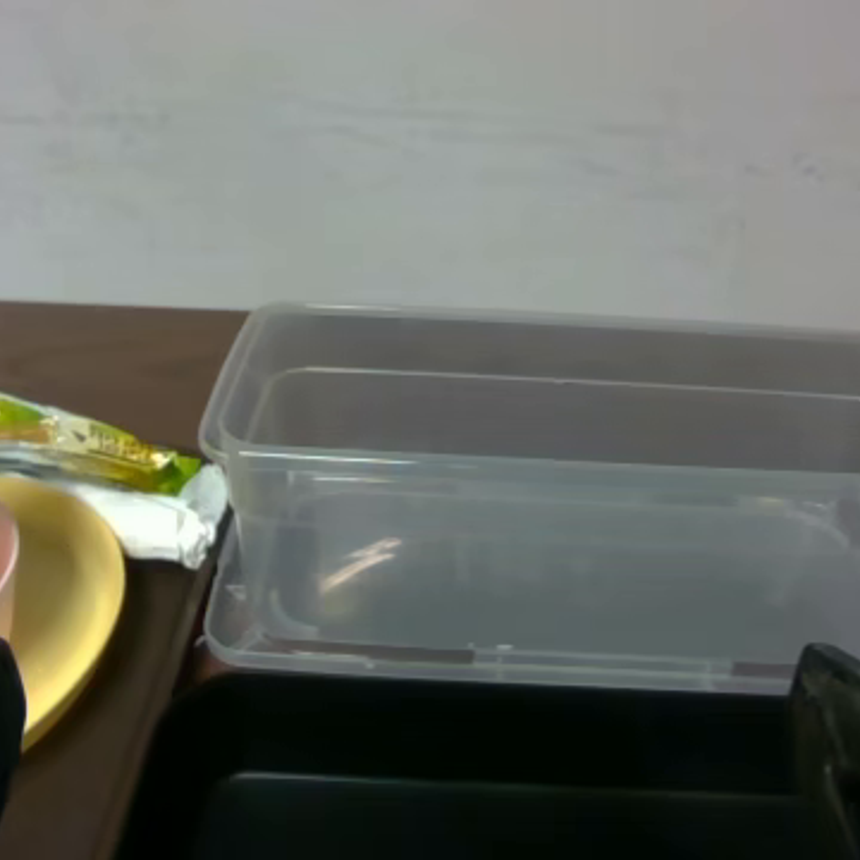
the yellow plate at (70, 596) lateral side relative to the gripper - left
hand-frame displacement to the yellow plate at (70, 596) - left: 132 mm / down: 121 mm / forward: 184 mm
